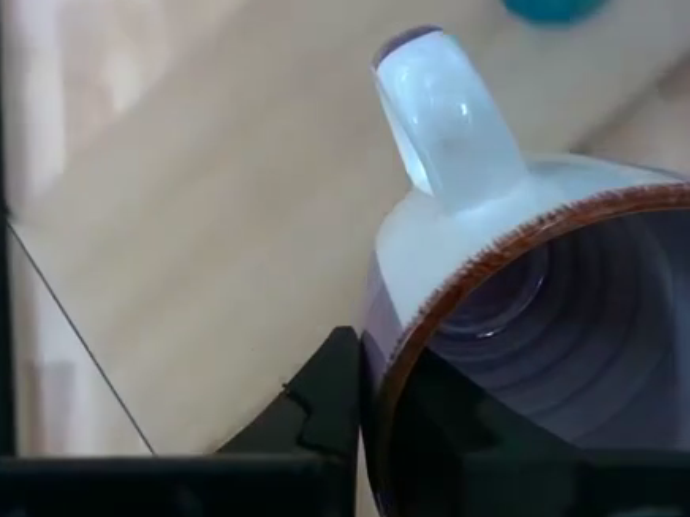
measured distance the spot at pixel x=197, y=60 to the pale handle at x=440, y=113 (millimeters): 261
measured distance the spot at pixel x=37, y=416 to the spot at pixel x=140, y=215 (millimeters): 171
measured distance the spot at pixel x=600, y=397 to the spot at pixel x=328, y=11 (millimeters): 262
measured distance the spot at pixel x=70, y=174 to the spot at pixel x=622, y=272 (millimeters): 316
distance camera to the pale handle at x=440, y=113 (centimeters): 10.0
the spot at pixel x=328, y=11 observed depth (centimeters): 30.5
